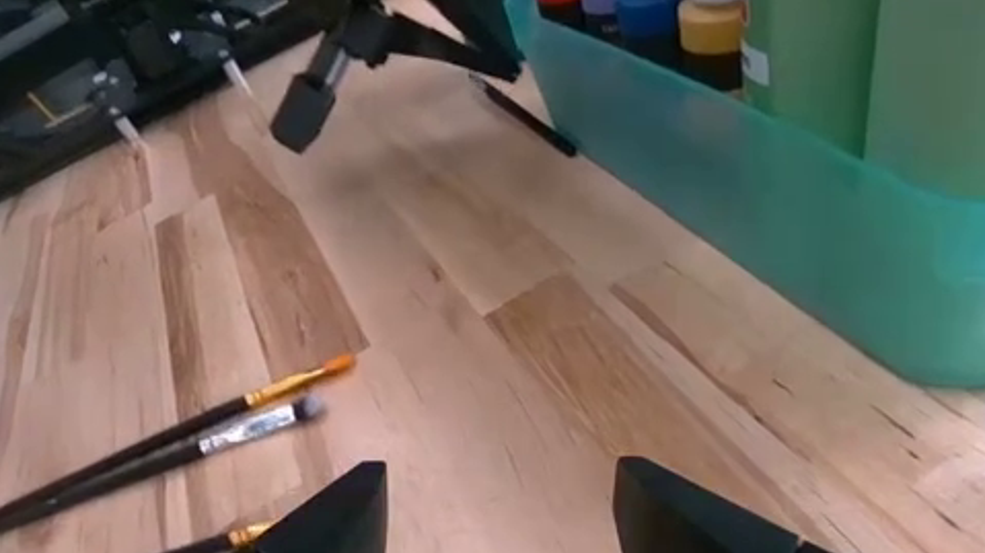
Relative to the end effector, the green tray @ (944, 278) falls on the right.
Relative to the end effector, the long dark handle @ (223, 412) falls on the left.
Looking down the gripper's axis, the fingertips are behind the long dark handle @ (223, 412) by 0.16 m.
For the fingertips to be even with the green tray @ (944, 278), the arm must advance 0.05 m.
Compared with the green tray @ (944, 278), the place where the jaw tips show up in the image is lower.
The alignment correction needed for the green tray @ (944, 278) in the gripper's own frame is 0.10 m to the right and 0.02 m up.
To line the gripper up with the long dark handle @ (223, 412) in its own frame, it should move 0.10 m to the left and 0.06 m down.
